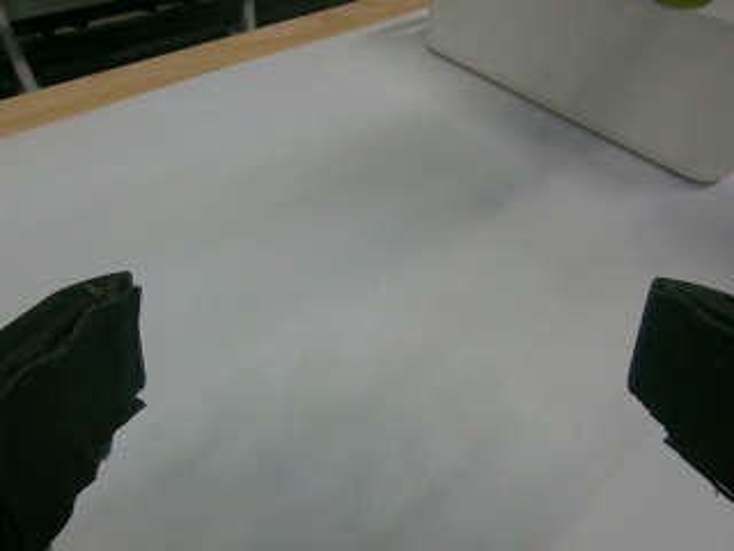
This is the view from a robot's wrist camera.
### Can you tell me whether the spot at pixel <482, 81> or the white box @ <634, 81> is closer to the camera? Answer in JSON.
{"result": "white box @ <634, 81>"}

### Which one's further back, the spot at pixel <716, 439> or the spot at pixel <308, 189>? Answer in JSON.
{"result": "spot at pixel <308, 189>"}

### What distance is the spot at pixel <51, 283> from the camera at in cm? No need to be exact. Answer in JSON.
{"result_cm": 25}

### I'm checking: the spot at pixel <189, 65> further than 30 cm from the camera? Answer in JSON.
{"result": true}

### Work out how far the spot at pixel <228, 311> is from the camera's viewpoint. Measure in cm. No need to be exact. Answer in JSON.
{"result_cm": 24}

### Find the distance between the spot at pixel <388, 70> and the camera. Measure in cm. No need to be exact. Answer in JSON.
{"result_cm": 42}

